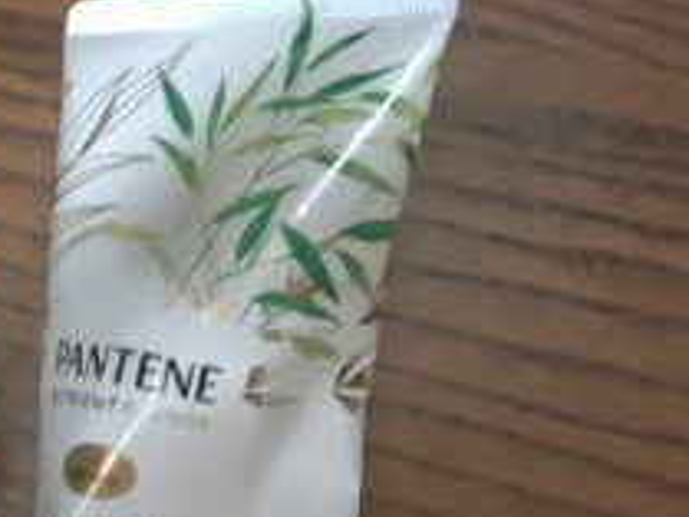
Identify the one closer to the camera: the spot at column 169, row 268 or the spot at column 647, row 120. The spot at column 169, row 268
How far into the scene is the spot at column 400, row 130, counting from the camera? About 6.7 inches
What's the distance to the spot at column 328, row 166 from the camera position? About 6.5 inches
